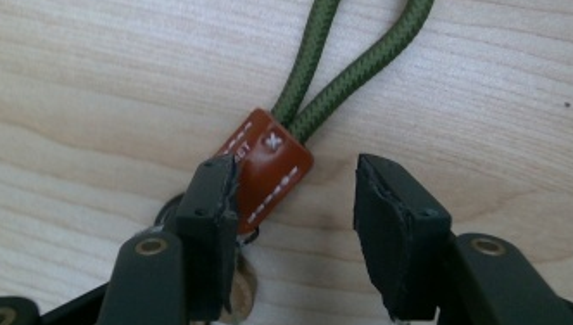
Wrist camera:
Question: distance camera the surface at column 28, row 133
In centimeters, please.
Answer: 12.0 centimeters

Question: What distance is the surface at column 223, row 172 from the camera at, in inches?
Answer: 3.3 inches

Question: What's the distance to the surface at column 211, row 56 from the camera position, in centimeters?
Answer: 11.7 centimeters

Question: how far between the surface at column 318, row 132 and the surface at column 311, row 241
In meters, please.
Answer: 0.036 meters

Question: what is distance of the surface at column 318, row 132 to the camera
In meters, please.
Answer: 0.120 meters

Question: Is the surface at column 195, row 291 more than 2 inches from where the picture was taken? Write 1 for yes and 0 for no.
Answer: 1

